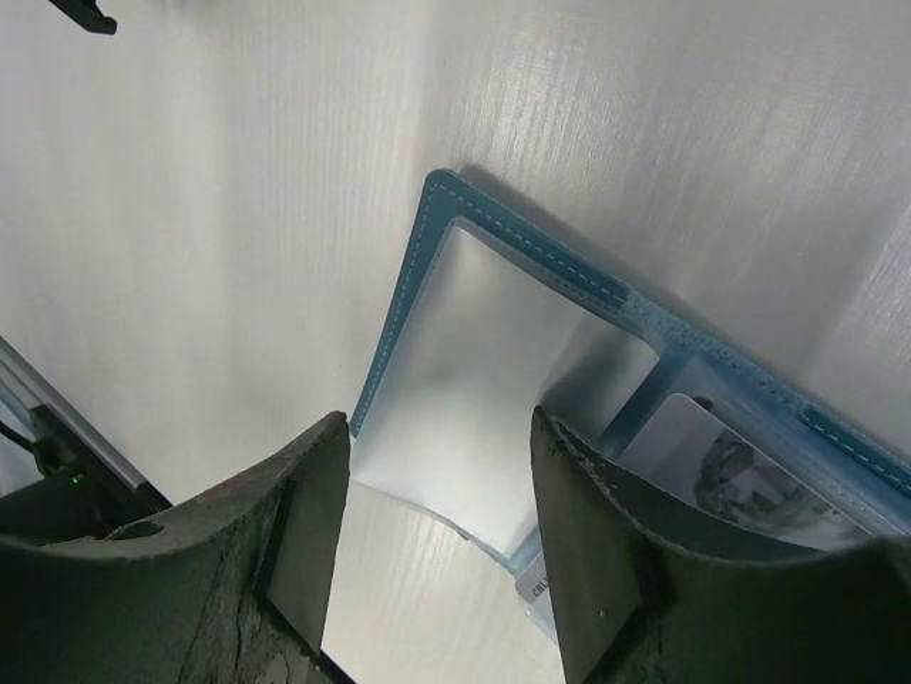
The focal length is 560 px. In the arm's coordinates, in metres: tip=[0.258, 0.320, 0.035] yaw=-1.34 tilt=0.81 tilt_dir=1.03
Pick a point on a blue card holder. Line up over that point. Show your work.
Blue card holder: at (830, 455)
Going straight down, the gripper lands at: (487, 394)
Error right in the image ≈ 0.085 m
Error up in the image ≈ 0.012 m, after correcting for the viewing angle (in raw pixels, the point is below the landing spot)
Image right, in the arm's axes = (cos(yaw), sin(yaw)) = (cos(-1.34), sin(-1.34)) = (0.229, -0.973)
Image up, in the arm's axes = (-sin(yaw), cos(yaw)) = (0.973, 0.229)
Move = error right * image right + error up * image up = 0.085 * (0.229, -0.973) + 0.012 * (0.973, 0.229) = (0.031, -0.080) m
Target = tip + move = (0.258, 0.320) + (0.031, -0.080) = (0.289, 0.240) m
Distance to move = sqrt(0.031^2 + (-0.080)^2) = 0.086 m
Lined up before the move (within 0.02 m)? 0.086 >= 0.02, so no
